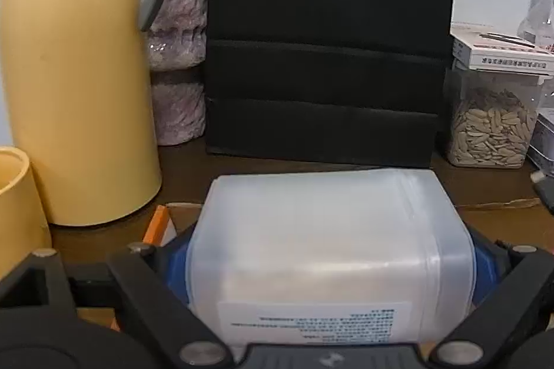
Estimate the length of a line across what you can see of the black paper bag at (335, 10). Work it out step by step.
Actual size ≈ 25.0 cm
Edge pixels: (208, 2), (450, 19)
Size in the image = √((450 - 208)² + (19 - 2)²) = 243 px
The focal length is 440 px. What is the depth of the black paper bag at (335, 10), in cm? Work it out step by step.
Depth = focal length × actual size / size in the image = 440 × 25.0 / 243 = 45.3 cm
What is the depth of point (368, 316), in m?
0.101
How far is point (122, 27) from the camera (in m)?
0.311
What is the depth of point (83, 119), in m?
0.303
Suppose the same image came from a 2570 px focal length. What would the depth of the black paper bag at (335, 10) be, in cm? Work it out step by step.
Depth = focal length × actual size / size in the image = 2570 × 25.0 / 243 = 264.4 cm
